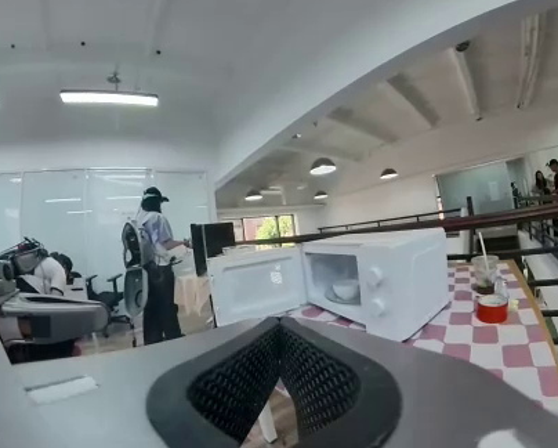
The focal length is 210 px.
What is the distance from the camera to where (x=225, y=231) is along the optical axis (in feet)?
7.408

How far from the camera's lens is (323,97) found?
1.605 m

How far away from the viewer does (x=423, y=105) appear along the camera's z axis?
3.862 m

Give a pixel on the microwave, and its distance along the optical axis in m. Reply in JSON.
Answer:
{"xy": [391, 281], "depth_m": 0.422}

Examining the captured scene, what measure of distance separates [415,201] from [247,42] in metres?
5.369

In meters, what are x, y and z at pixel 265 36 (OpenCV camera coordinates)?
(-0.177, -2.378, 2.076)

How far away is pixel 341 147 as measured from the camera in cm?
567.3

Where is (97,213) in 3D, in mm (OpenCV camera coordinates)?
(-2814, -115, 2647)

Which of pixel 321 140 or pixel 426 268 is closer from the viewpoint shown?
pixel 426 268

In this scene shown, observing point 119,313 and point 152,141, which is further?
point 152,141

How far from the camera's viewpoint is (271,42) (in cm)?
202.1

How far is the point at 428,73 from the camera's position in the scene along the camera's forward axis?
9.461ft

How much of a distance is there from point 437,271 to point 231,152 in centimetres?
317.9

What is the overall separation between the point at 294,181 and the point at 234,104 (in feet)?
10.674

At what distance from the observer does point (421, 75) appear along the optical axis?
295.1 cm

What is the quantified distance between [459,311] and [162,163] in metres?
3.935

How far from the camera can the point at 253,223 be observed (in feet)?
18.434

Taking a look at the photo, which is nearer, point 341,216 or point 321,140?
point 321,140
